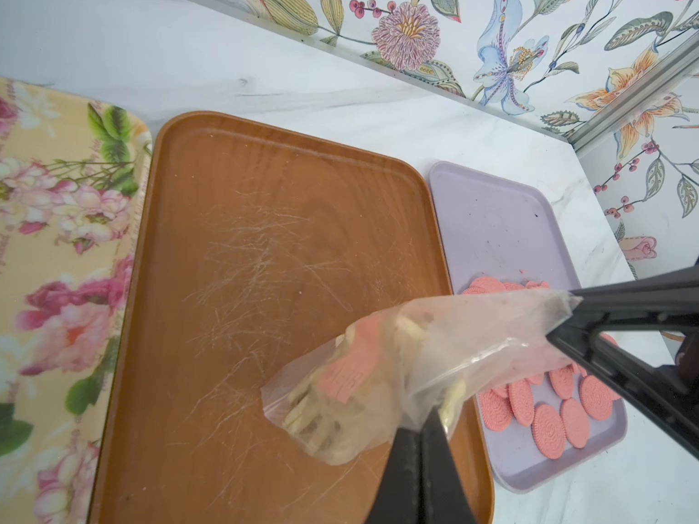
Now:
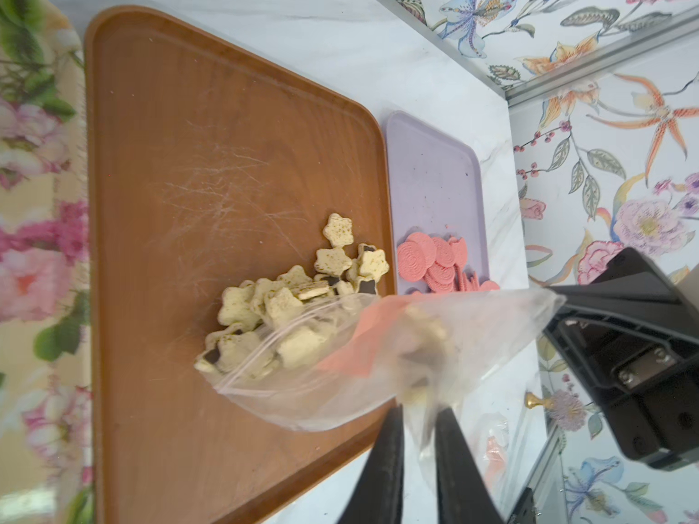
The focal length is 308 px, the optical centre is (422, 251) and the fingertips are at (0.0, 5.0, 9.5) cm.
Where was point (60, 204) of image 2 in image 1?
[116, 263]
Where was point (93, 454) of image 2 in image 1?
out of view
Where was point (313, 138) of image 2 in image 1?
[354, 195]
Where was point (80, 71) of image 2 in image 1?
[148, 157]
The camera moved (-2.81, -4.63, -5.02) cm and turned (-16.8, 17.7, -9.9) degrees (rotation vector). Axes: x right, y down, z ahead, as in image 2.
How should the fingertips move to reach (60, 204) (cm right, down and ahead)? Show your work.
Same point in image 1: (116, 263)
Lens distortion: small
Corrected for the turn = (116, 263) rotated by (16.8, -17.7, 9.9) degrees = (-201, 49)
Disparity in x = -201 - 60 = -261 px
Pixels from centre = -201 - 422 = -623 px
Depth = (focal length * move right - pixels from centre * move ahead) / disparity = (308 * (-2.81) - (-623) * (-5.02)) / (-261) = (-865.48 - 3127.46) / (-261) = -3992.94 / (-261) = 15.3 cm
Right of the camera ≈ -18.1 cm
Down from the camera ≈ -2.1 cm
From the fingertips = (right, down, depth) - fingertips = (-18.1, -2.1, 15.3) - (0.0, 5.0, 9.5) = (-18.1, -7.1, 5.8) cm
Between the fingers? no
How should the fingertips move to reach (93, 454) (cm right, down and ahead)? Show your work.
Same point in image 1: out of view, so can't triangulate
Estimated depth ≈ 14.9 cm
Right of the camera ≈ -15.9 cm
Down from the camera ≈ 9.3 cm
From the fingertips = (right, down, depth) - fingertips = (-15.9, 9.3, 14.9) - (0.0, 5.0, 9.5) = (-15.9, 4.3, 5.4) cm
Between the fingers? no
